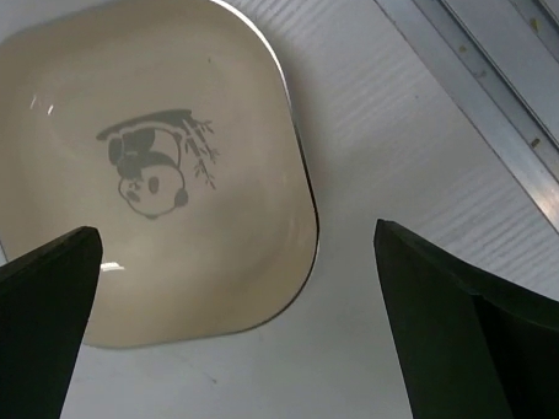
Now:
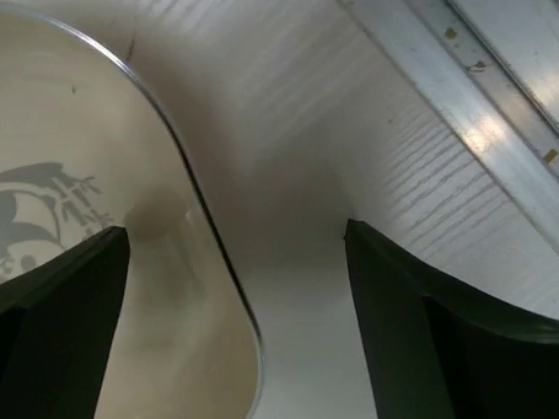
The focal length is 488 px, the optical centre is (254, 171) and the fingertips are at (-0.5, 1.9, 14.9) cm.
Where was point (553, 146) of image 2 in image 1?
[537, 135]
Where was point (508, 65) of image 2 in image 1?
[503, 73]
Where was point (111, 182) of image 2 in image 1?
[221, 126]
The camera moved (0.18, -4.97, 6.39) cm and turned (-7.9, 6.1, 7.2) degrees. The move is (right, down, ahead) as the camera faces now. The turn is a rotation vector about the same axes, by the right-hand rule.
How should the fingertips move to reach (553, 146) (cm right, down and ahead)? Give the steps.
Match in image 1: (537, 135)
Lens distortion: small
Without the rotation = (537, 135) rotated by (7.9, -6.1, -7.2) degrees = (467, 39)
Parallax in y = 39 - 146 = -107 px
Pixels from centre = 39 - 171 = -132 px
Depth = (focal length * move down - pixels from centre * move ahead) / parallax = (488 * (-4.97) - (-132) * 6.39) / (-107) = (-2425.36 - (-843.48)) / (-107) = -1581.88 / (-107) = 14.8 cm
Right of the camera ~ 9.2 cm
Down from the camera ~ -0.8 cm
Offset = (right, down, depth) - fingertips = (9.2, -0.8, 14.8) - (-0.5, 1.9, 14.9) = (9.7, -2.7, -0.1) cm
Would the fingertips close on that exact spot? no
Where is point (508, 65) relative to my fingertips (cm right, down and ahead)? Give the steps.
Match in image 1: (503, 73)
Lens distortion: small
Without the rotation = (503, 73) rotated by (7.9, -6.1, -7.2) degrees = (431, -21)
Parallax in y = -21 - 65 = -86 px
Pixels from centre = -21 - 171 = -192 px
Depth = (focal length * move down - pixels from centre * move ahead) / parallax = (488 * (-4.97) - (-192) * 6.39) / (-86) = (-2425.36 - (-1226.88)) / (-86) = -1198.48 / (-86) = 13.9 cm
Right of the camera = (x - centre x) * depth / focal length = (508 - 254) * 13.9 / 488 = 7.2 cm
Down from the camera = (y - centre y) * depth / focal length = (65 - 171) * 13.9 / 488 = -3.0 cm
Offset = (right, down, depth) - fingertips = (7.2, -3.0, 13.9) - (-0.5, 1.9, 14.9) = (7.7, -4.9, -1.0) cm
Would the fingertips close on that exact spot? no
